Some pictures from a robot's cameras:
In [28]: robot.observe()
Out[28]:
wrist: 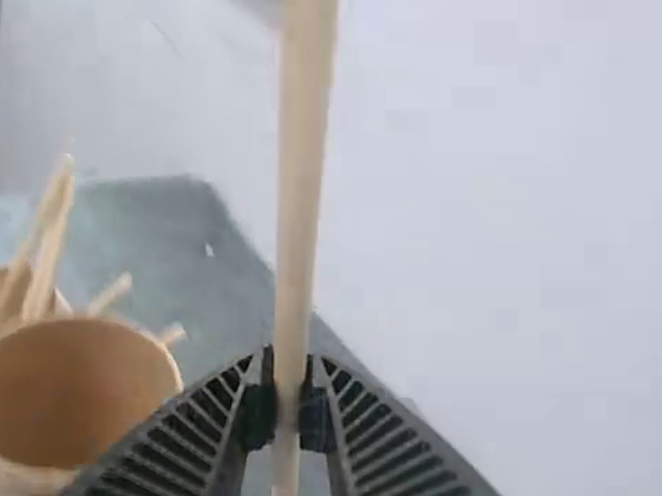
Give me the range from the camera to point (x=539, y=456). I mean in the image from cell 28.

Looks like 0.46 m.

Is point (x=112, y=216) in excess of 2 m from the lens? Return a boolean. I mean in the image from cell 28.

false

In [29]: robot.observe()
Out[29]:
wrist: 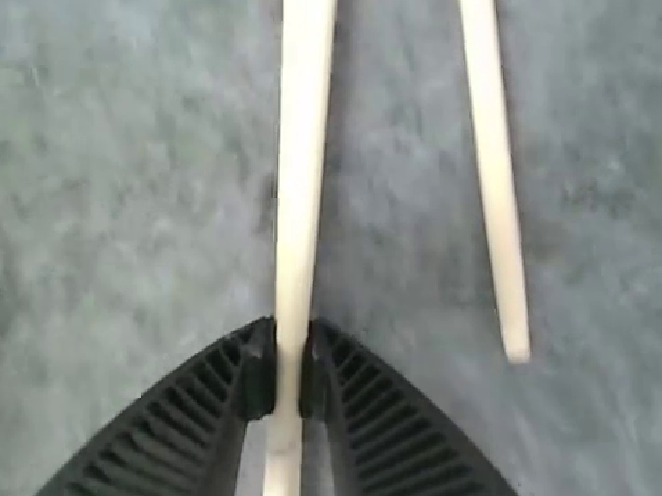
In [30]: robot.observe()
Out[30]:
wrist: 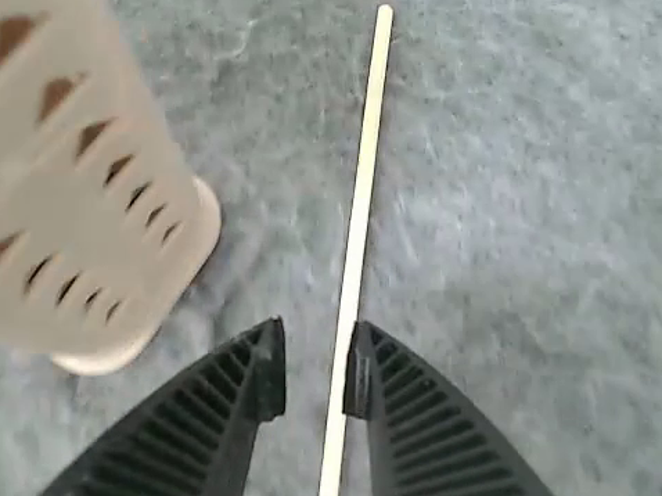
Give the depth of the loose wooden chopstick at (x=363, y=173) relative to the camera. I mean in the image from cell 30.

Around 0.21 m.

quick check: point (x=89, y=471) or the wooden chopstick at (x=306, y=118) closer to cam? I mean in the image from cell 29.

Point (x=89, y=471) sits closer.

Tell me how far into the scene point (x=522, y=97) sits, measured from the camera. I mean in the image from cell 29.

Looks like 0.11 m.

